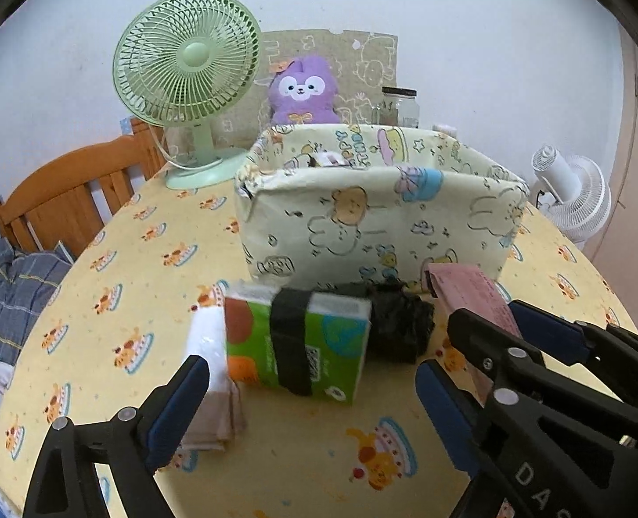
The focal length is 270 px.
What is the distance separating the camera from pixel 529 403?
44 millimetres

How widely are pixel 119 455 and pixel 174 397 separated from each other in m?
0.033

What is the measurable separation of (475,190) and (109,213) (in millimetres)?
871

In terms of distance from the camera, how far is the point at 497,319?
0.115 metres

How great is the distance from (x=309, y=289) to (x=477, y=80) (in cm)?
72.9

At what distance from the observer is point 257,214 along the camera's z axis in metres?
0.143

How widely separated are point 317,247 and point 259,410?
101 millimetres

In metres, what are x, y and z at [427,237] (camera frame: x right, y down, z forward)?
(0.069, -0.015, 0.164)

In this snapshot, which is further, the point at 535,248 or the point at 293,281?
the point at 535,248

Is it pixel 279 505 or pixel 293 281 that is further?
pixel 293 281

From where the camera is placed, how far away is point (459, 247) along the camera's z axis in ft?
0.558

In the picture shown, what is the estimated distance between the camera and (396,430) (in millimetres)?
120

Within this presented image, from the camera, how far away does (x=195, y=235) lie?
279mm

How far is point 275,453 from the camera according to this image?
0.112m

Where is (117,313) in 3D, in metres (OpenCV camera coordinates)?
(-0.179, 0.044, 0.188)

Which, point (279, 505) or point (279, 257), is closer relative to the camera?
point (279, 505)

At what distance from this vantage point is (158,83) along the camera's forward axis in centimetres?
24.7

